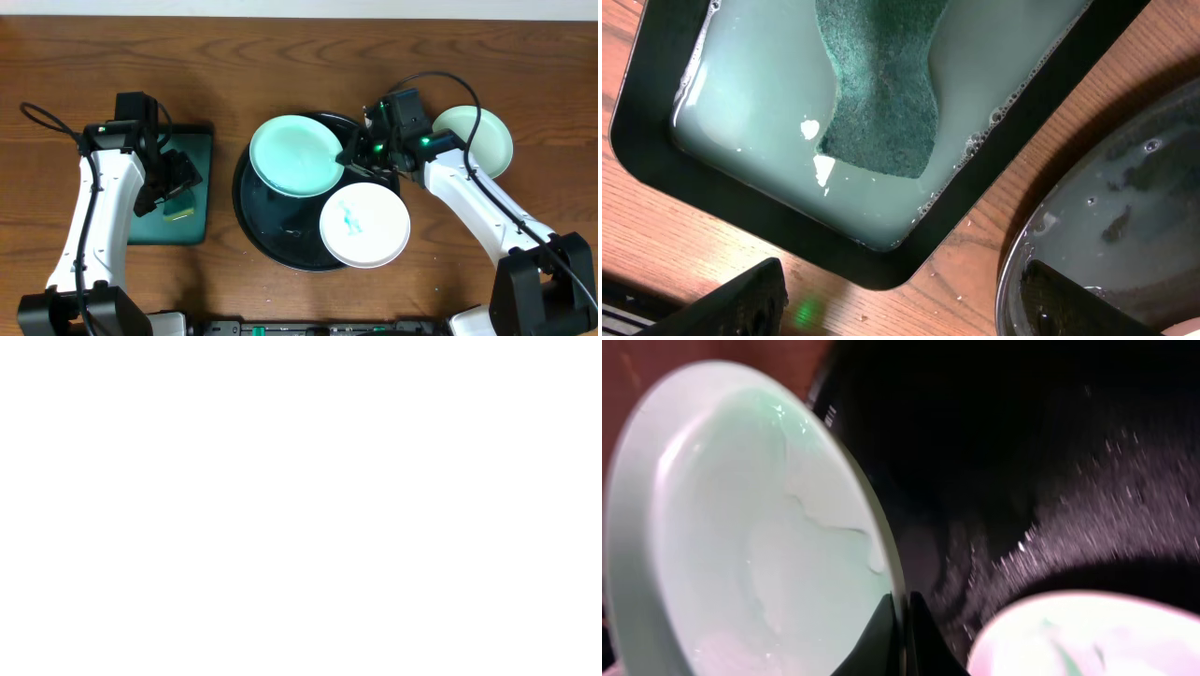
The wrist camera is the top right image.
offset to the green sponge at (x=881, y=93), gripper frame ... 0.011 m to the left, 0.037 m up and 0.093 m forward
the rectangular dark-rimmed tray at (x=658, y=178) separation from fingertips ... 0.174 m
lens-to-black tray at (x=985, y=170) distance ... 0.189 m
